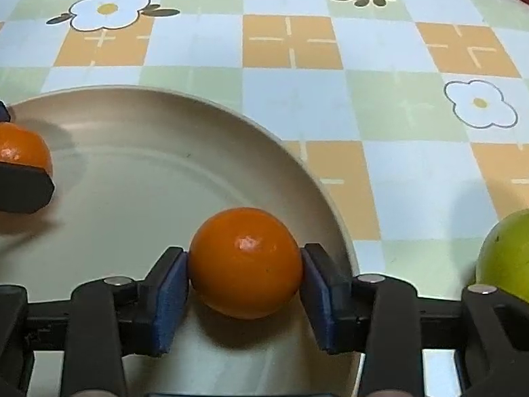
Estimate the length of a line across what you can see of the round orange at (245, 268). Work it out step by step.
True span ~ 3.2 cm
Edges: (245, 207), (245, 320)
Span in the image = 320 - 207 = 113 px
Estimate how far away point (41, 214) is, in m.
0.198
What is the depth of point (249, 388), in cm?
14.6
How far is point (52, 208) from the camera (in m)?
0.201
